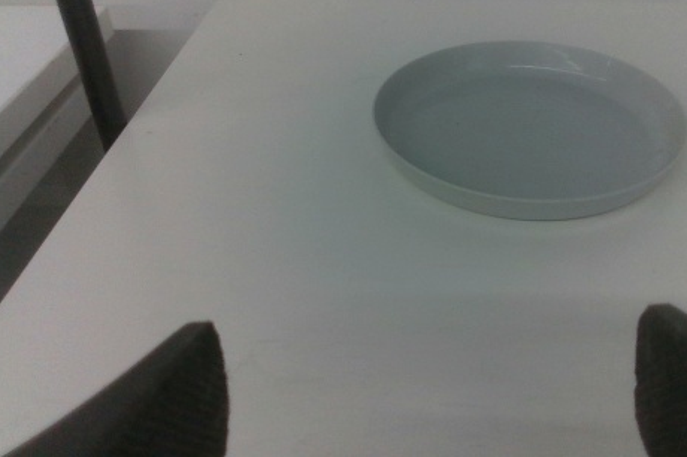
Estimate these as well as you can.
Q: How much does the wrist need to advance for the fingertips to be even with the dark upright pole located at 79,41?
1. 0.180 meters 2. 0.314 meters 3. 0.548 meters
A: 2.
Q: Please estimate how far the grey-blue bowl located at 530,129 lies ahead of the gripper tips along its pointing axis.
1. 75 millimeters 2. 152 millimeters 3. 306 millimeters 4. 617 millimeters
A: 3.
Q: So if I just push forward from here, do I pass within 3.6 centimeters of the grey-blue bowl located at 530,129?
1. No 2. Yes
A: 1.
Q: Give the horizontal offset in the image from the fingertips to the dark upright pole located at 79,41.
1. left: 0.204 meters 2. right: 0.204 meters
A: 1.
